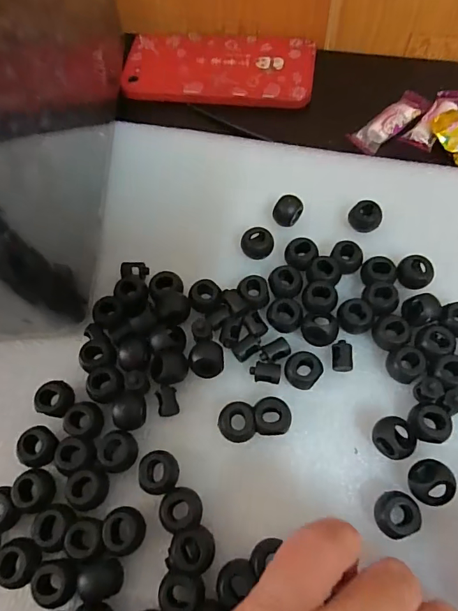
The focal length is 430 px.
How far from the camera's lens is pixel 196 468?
194mm

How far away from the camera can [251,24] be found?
0.330 m

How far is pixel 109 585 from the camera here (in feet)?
0.561

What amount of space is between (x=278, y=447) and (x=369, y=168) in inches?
7.10

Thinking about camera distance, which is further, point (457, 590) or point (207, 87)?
point (207, 87)

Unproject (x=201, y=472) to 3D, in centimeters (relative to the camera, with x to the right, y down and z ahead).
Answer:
(-1.2, 7.6, 19.4)

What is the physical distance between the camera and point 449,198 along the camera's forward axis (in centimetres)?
24.9

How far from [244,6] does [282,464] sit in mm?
328

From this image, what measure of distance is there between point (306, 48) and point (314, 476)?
295 millimetres

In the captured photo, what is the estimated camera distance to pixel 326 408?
203 mm

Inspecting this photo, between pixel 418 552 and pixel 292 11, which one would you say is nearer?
pixel 418 552

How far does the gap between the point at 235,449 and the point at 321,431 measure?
41 millimetres

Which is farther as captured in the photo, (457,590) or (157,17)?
(157,17)

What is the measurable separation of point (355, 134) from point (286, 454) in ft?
0.676

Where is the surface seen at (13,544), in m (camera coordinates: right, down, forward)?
(-0.089, 0.098, 0.175)

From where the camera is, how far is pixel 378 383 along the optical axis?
8.10 inches

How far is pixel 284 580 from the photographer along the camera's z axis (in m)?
0.129

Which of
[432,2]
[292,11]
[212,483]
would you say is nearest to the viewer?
[212,483]

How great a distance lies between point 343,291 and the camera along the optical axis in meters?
0.229

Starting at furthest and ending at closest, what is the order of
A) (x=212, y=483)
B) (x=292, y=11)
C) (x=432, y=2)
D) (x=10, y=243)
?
(x=292, y=11), (x=432, y=2), (x=212, y=483), (x=10, y=243)

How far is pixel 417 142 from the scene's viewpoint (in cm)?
27.3

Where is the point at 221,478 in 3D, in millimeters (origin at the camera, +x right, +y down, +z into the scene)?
(-3, 78, 192)

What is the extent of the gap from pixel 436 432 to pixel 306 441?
0.056 m
